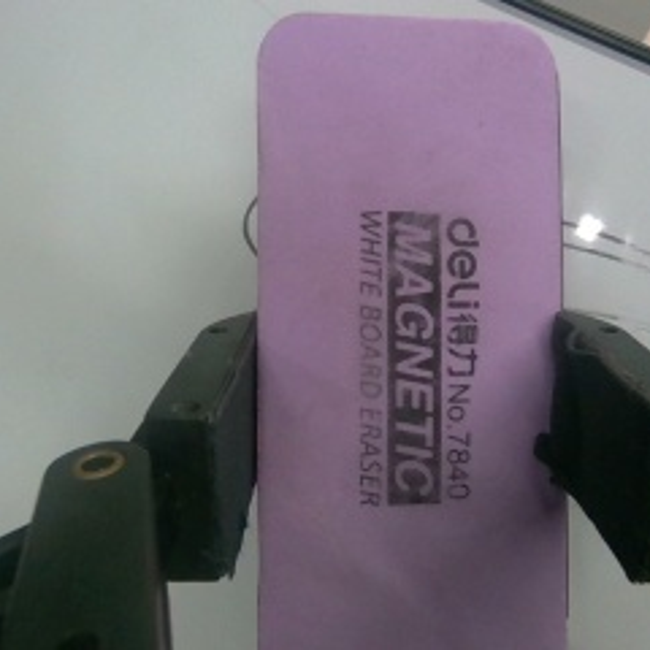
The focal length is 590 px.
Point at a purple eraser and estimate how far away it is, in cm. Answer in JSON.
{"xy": [413, 507], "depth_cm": 9.3}
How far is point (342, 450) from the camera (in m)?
0.093
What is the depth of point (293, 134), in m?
0.091
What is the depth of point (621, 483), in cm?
7.7
